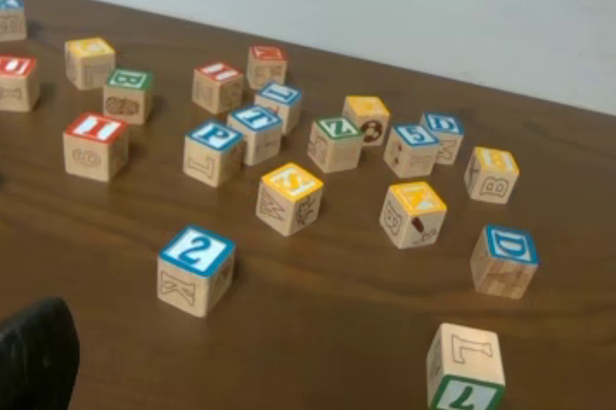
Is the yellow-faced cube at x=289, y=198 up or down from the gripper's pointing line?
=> down
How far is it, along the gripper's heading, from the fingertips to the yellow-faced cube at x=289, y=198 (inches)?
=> 8.9
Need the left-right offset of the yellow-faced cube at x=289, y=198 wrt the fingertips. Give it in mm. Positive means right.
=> -39
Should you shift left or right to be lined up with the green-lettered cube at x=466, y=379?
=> right
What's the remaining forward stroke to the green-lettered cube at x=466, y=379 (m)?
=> 0.120
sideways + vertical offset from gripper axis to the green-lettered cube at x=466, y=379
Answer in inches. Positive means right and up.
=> (2.1, -5.5)
